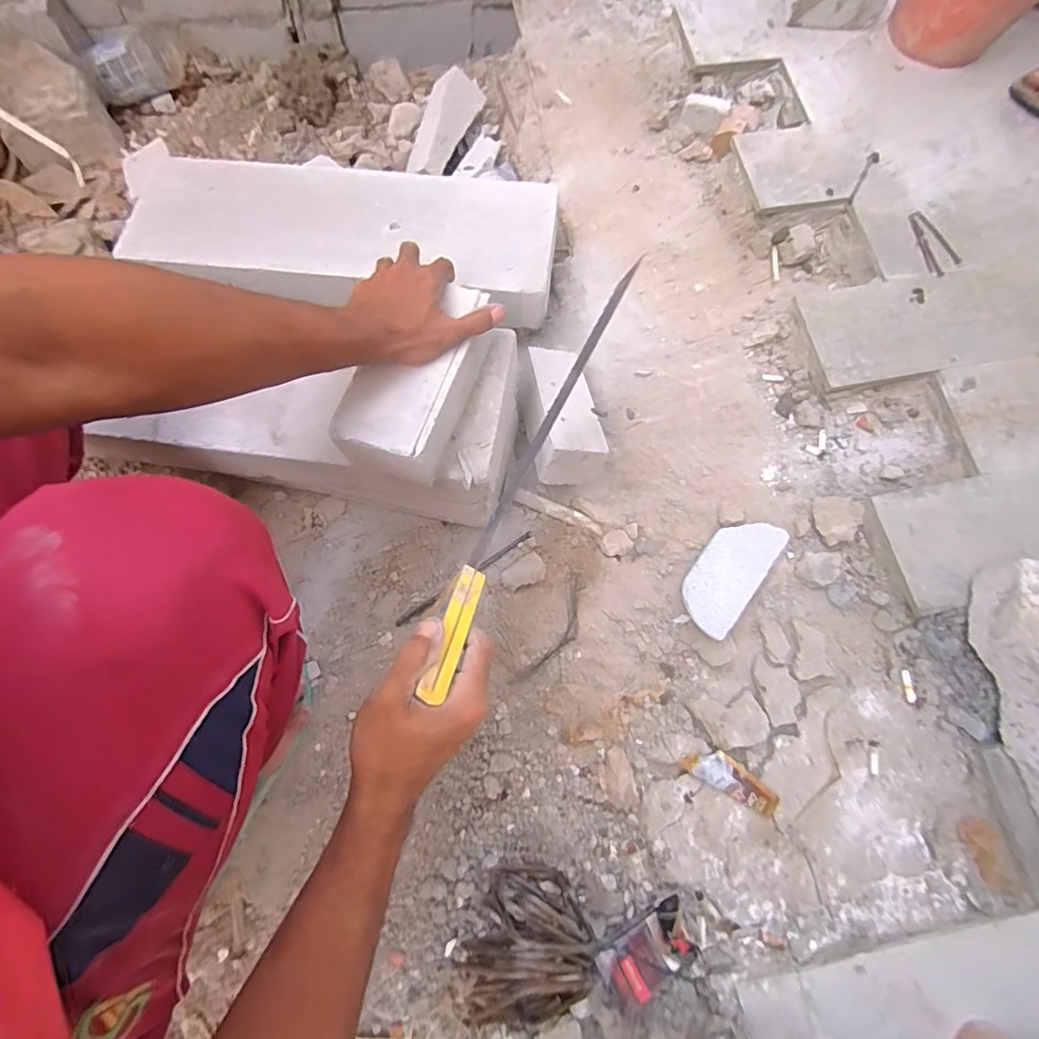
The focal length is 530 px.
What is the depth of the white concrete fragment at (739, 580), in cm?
65.0
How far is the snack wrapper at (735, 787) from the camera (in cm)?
58.7
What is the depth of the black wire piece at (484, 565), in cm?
68.8
